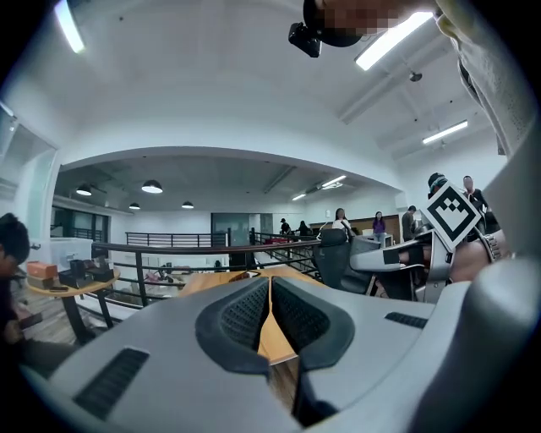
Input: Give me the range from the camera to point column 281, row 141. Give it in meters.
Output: 1.81 m or so.
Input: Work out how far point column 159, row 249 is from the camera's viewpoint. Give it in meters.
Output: It's 1.17 m away.
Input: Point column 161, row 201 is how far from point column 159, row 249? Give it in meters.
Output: About 6.99 m.
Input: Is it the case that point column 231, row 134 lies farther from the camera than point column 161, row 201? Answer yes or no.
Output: No
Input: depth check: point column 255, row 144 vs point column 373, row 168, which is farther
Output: Point column 373, row 168 is further.
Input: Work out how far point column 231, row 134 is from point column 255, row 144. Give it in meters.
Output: It's about 0.37 m.
